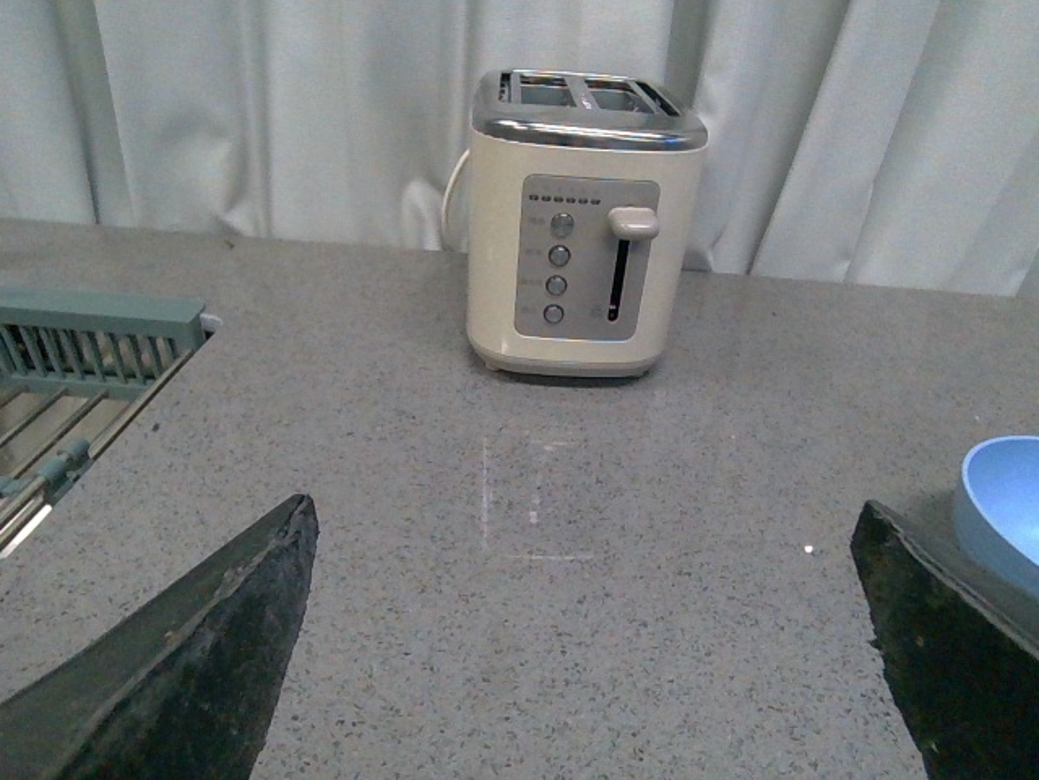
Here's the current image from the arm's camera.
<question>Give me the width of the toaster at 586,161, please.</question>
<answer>0.145 m</answer>
